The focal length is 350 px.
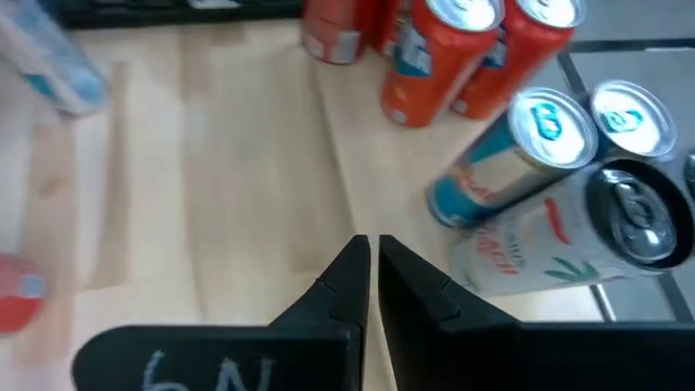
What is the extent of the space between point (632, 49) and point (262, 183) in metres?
2.070

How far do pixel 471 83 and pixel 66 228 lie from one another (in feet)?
1.244

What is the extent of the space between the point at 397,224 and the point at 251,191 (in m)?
0.145

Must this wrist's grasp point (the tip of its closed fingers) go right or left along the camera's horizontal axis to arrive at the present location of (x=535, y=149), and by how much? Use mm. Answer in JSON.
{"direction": "right", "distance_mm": 93}

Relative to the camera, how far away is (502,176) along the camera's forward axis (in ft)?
0.699

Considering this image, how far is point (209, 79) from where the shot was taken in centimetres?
38.0

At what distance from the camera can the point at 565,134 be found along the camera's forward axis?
19.7 cm

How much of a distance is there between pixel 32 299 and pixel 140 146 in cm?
15.4

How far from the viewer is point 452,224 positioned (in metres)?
0.299

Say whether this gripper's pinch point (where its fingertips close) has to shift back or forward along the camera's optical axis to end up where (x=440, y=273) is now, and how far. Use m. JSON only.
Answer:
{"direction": "back", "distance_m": 0.031}

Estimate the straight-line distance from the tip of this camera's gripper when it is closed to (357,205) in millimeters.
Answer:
200

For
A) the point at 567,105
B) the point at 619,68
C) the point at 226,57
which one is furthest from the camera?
the point at 619,68

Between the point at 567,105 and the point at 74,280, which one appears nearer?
the point at 567,105

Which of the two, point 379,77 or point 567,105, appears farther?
point 379,77

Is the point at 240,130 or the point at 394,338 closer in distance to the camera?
the point at 394,338

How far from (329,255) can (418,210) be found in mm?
93

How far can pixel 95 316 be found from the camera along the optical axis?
0.289 metres

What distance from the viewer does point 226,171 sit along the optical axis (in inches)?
13.72

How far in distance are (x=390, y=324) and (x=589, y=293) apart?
0.307 m

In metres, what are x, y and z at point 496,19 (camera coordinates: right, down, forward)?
(0.103, -0.118, 0.237)

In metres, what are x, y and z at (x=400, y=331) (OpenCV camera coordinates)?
(0.012, 0.031, 0.078)

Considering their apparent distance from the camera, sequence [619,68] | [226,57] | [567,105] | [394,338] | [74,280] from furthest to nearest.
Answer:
[619,68]
[226,57]
[74,280]
[567,105]
[394,338]

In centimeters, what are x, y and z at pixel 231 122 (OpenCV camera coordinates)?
(-11.8, -7.4, 36.7)

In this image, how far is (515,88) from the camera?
0.988ft

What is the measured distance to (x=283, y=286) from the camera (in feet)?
1.045

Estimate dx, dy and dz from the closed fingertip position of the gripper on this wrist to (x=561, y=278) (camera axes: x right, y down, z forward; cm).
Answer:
(10.7, 2.8, 7.9)

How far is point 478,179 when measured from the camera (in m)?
0.233
